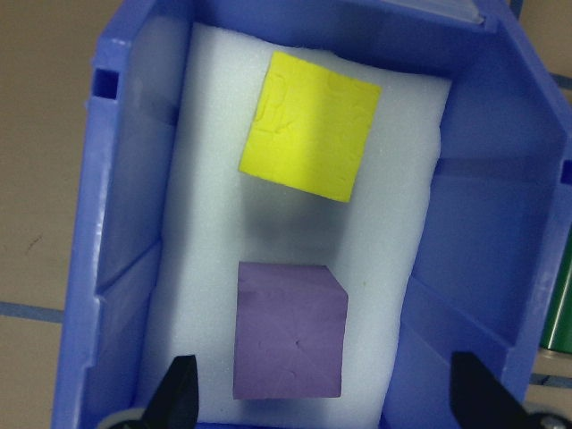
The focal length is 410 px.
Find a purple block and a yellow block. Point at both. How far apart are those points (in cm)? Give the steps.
Purple block: pixel (292, 306), depth ~ 21.3 cm
Yellow block: pixel (313, 121), depth ~ 20.3 cm
Gap in the image plane ~ 9.3 cm
Depth gap = 21.3 - 20.3 = 1.0 cm
Straight-line distance = sqrt(gap in the image plane**2 + depth gap**2) = sqrt(9.3**2 + 1.0**2) = 9.4 cm
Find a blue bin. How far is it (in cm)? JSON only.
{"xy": [499, 216], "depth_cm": 20.5}
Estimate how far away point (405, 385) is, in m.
0.268
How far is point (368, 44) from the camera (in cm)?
25.0
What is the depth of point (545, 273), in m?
0.179
